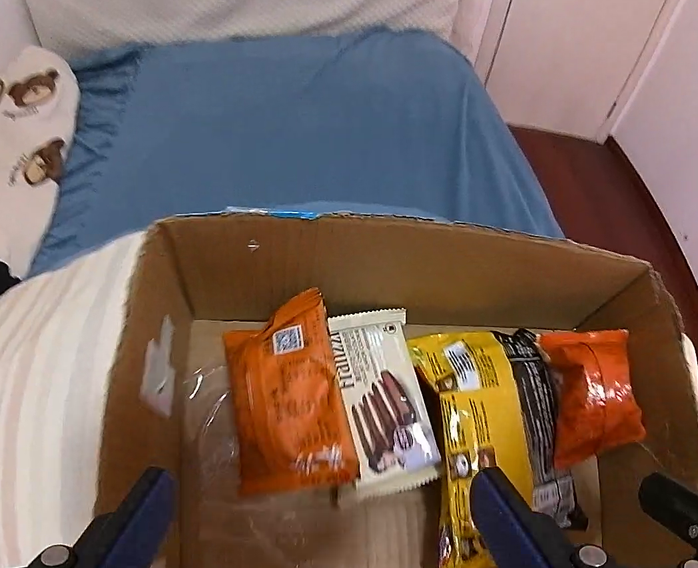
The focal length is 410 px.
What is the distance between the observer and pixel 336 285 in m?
0.240

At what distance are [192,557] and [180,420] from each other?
0.272 feet

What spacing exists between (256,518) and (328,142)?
0.820 m

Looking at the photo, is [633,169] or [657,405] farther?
[633,169]

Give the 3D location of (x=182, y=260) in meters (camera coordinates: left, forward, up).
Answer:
(0.087, 0.204, 0.014)

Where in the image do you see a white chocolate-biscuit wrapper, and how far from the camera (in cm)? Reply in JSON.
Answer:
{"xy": [385, 404], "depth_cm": 22.8}

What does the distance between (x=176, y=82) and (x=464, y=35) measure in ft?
3.325

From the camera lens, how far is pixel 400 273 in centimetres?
23.5

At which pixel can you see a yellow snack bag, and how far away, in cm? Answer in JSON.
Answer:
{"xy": [471, 437], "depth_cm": 22.1}

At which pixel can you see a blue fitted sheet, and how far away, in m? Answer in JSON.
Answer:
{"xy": [291, 124], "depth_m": 0.913}

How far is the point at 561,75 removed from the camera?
58.17 inches

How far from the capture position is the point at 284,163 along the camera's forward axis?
33.34 inches

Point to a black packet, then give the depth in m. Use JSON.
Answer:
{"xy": [541, 417], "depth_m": 0.232}

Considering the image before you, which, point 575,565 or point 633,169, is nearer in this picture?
point 575,565

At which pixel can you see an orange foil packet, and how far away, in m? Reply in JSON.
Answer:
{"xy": [289, 401], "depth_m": 0.206}

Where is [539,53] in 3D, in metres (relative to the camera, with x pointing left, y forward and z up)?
(-0.791, 1.383, 0.992)

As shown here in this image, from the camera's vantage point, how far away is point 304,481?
19.1 cm

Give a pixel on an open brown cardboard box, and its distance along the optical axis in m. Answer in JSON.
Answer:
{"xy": [385, 251], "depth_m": 0.217}

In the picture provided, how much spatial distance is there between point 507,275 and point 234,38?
4.204ft

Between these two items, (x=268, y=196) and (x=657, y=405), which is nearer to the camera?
(x=657, y=405)

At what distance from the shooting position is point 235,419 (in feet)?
0.755

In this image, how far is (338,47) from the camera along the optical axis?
1.100 m

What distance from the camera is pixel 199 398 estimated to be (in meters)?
0.232
